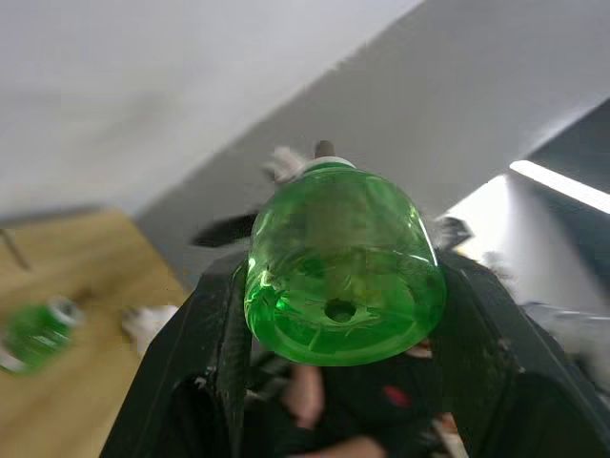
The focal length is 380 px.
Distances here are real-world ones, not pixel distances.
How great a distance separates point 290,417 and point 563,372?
2.987 ft

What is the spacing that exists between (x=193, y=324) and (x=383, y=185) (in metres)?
0.053

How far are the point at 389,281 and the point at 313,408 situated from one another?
2.941ft

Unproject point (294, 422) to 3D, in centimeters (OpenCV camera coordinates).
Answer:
(-1.8, 44.0, 86.3)

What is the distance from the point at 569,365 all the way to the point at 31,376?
0.346m

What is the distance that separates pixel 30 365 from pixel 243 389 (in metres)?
0.295

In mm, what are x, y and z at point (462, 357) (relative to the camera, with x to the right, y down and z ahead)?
(31, 24, 72)

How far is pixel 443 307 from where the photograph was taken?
7.9 centimetres

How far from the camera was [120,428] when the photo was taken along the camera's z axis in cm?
5.5

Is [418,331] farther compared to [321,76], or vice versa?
[321,76]

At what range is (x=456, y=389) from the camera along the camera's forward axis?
0.074 m

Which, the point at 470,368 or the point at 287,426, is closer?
the point at 470,368

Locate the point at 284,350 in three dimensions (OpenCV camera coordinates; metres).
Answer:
(-0.004, 0.026, 0.083)

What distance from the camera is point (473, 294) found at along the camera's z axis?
0.069 metres

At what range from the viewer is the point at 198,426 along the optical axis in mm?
62

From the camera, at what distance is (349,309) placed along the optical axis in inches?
3.07

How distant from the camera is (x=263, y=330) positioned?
8.0cm

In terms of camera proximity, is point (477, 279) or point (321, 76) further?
point (321, 76)

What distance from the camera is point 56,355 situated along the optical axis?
0.311 meters

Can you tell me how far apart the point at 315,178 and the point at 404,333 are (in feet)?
0.134

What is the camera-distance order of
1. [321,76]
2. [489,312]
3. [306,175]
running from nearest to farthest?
[489,312]
[306,175]
[321,76]

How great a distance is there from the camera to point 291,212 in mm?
86

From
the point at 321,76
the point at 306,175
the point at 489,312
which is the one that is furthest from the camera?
the point at 321,76
